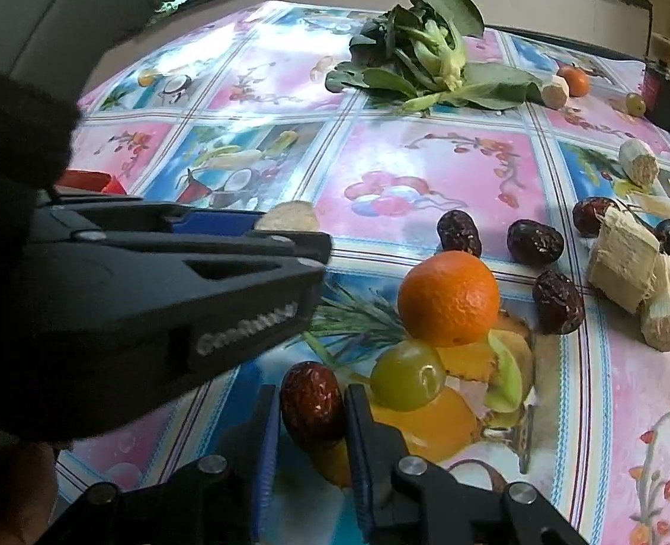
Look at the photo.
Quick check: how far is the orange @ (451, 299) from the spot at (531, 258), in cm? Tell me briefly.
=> They're about 5.7 cm apart.
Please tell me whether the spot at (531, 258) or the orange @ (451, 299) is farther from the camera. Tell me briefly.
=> My answer is the spot at (531, 258).
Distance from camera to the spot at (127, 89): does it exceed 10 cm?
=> yes
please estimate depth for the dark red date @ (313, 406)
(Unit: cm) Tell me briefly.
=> 9.8 cm.
